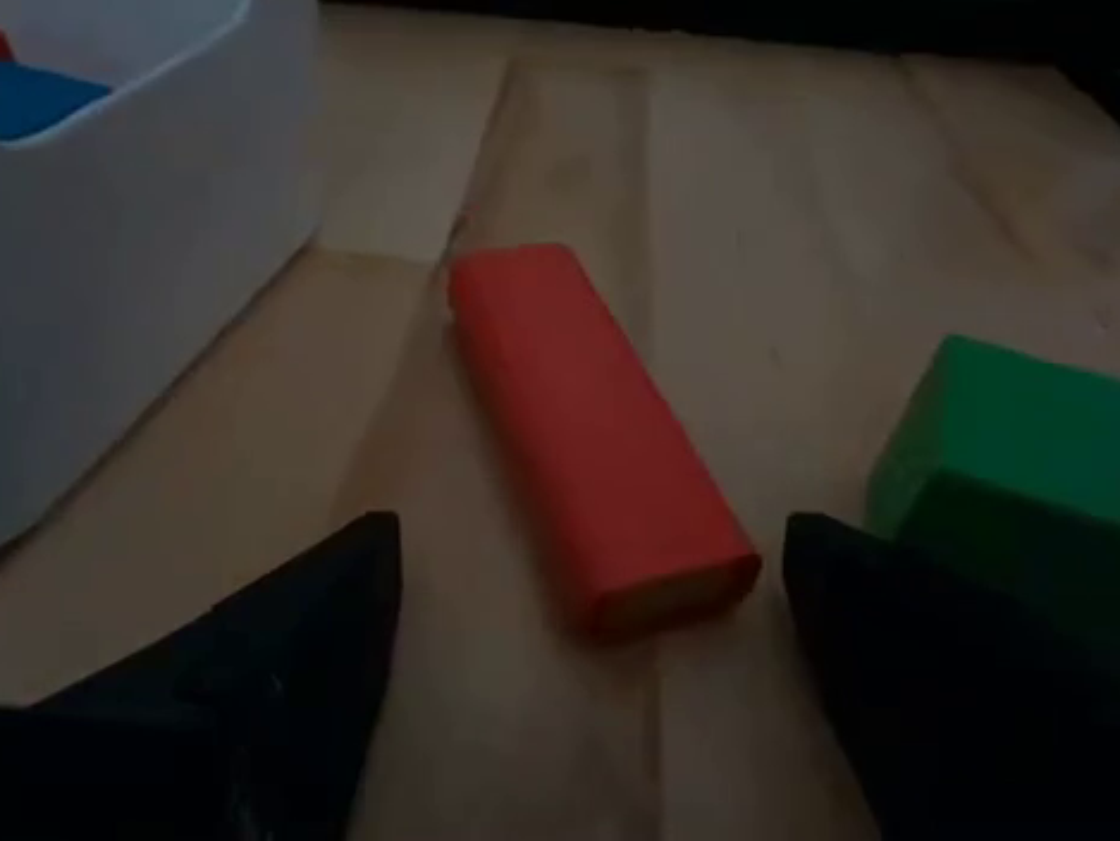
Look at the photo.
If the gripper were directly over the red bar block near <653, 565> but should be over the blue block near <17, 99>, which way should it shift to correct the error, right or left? Left.
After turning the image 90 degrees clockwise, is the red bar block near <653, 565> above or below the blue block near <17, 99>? Below.
